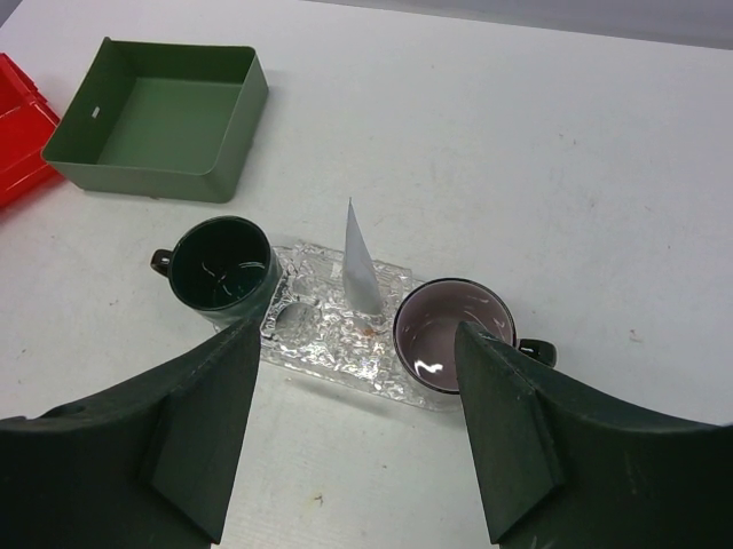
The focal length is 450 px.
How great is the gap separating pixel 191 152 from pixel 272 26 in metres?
0.224

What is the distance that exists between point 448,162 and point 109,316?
0.396 meters

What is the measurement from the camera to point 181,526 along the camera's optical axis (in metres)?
0.087

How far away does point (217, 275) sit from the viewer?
446 mm

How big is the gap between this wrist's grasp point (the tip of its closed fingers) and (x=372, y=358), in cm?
27.7

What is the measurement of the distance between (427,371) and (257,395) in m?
0.159

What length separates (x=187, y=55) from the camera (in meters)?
0.550

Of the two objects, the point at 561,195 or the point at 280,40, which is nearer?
the point at 561,195

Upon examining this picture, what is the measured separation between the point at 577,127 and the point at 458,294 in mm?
280

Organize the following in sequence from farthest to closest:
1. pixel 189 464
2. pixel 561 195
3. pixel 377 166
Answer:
pixel 377 166
pixel 561 195
pixel 189 464

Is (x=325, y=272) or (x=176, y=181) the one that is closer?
(x=325, y=272)

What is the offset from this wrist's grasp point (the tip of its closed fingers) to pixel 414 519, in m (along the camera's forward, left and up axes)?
(0.215, -0.043, -0.182)

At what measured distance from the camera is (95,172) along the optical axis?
0.486 metres

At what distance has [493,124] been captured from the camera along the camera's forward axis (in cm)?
51.3

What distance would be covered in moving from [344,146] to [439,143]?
10.9 centimetres

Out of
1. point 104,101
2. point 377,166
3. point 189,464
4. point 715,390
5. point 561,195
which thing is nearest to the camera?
point 189,464

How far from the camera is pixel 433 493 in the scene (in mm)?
370

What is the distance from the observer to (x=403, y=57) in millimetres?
568

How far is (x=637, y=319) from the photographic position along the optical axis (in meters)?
0.409

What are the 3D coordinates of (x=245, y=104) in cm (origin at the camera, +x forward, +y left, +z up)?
(51.2, 13.5, 19.2)

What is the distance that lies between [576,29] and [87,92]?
60.6 centimetres

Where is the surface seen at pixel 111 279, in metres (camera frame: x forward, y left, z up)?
(0.483, 0.272, -0.007)

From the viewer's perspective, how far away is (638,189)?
461 millimetres

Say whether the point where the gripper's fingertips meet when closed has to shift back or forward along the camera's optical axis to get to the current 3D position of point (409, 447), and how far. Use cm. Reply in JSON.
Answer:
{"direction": "forward", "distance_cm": 23.7}

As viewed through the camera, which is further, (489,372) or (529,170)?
(529,170)

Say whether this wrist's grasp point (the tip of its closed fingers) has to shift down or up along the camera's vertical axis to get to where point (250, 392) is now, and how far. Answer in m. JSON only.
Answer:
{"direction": "down", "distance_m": 0.018}

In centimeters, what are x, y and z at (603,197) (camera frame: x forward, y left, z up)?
(46.2, -24.7, 7.8)
